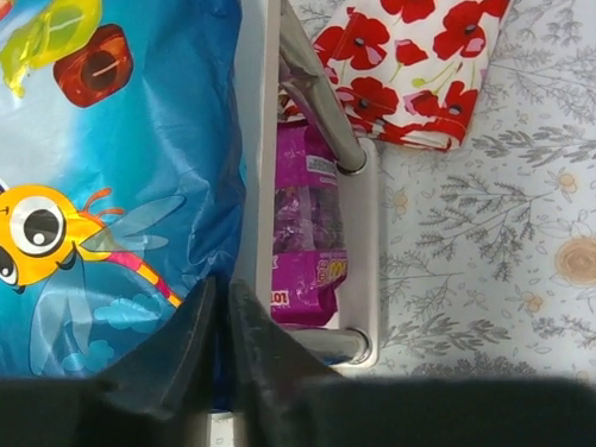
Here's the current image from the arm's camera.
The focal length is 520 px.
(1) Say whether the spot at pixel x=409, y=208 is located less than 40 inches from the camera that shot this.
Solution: Yes
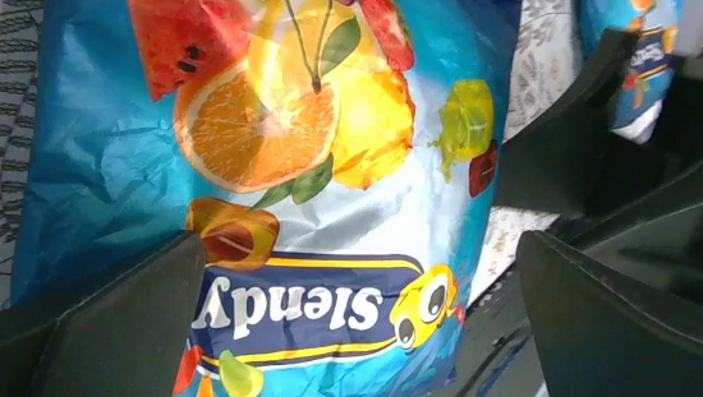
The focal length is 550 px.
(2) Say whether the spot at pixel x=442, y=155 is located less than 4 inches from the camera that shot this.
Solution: No
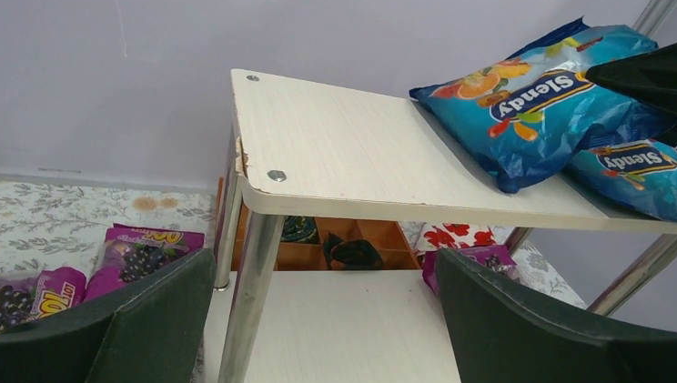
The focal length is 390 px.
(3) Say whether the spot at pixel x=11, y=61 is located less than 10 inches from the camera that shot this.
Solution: No
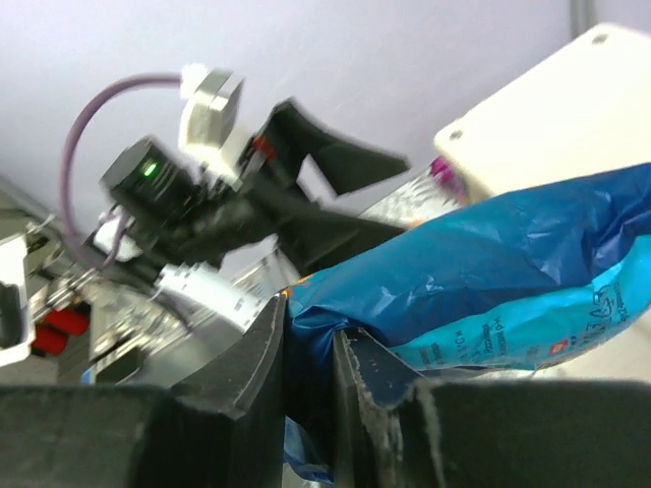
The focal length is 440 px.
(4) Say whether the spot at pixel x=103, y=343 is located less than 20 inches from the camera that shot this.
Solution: No
